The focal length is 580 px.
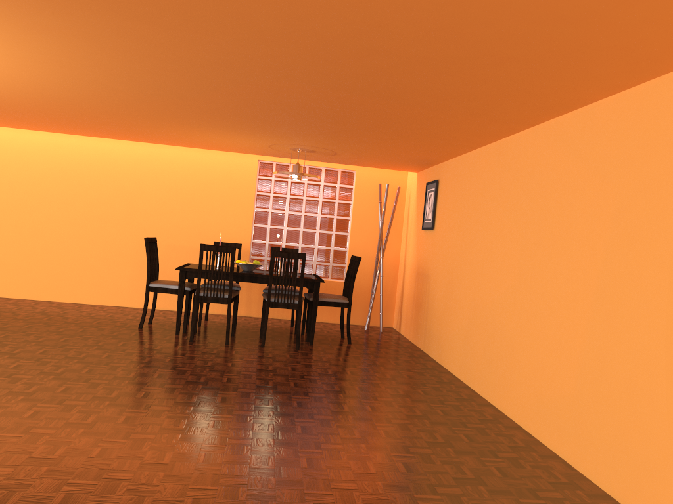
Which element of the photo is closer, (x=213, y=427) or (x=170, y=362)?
(x=213, y=427)

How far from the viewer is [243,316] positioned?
6346 mm

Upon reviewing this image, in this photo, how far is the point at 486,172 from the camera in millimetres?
4126

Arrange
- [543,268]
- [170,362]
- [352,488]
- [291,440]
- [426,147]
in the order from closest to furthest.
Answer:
[352,488] < [291,440] < [543,268] < [170,362] < [426,147]

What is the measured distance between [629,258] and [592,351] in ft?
1.54

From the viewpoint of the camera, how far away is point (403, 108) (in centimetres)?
329

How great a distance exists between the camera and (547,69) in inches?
93.2

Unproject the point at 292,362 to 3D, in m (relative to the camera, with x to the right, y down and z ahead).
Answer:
(-0.33, 0.82, 4.31)

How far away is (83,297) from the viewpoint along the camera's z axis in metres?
6.18

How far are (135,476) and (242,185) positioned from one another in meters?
4.46

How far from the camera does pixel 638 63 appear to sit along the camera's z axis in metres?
2.20

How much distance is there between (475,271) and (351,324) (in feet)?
8.49

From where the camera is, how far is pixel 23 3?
2.18 metres

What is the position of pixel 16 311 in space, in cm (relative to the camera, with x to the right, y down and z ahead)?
(-294, 55, 535)

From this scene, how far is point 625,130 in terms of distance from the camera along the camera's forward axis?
2525 millimetres

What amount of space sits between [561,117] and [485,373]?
1.69 metres

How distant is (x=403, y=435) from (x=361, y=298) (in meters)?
3.64

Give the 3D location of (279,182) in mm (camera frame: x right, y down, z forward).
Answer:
(-624, -768, 6393)

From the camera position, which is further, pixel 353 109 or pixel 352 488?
pixel 353 109

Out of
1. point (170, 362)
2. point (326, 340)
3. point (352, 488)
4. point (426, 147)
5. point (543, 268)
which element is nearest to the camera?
point (352, 488)

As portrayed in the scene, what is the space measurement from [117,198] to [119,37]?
3.97 m

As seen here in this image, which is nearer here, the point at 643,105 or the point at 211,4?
the point at 211,4

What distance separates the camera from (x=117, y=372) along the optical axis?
11.7ft
